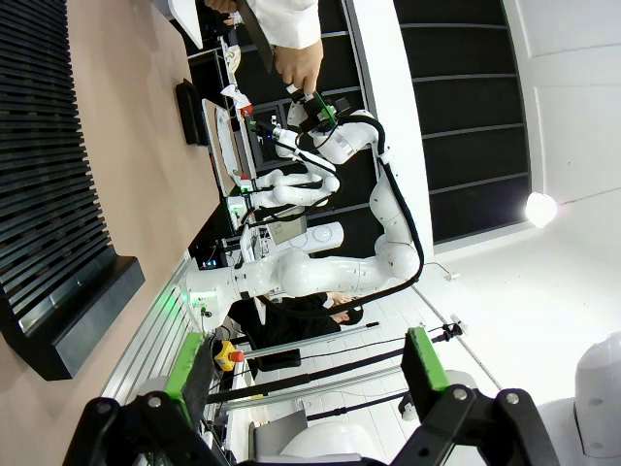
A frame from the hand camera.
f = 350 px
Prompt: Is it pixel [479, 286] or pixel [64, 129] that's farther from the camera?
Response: pixel [479, 286]

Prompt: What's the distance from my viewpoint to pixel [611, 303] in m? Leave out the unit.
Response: 3.10

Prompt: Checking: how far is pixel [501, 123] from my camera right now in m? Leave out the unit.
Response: 5.17

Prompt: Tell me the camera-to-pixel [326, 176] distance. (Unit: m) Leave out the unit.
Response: 2.17

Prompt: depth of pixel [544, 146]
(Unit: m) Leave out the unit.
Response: 4.96

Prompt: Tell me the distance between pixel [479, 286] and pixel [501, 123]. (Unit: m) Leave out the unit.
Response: 2.86

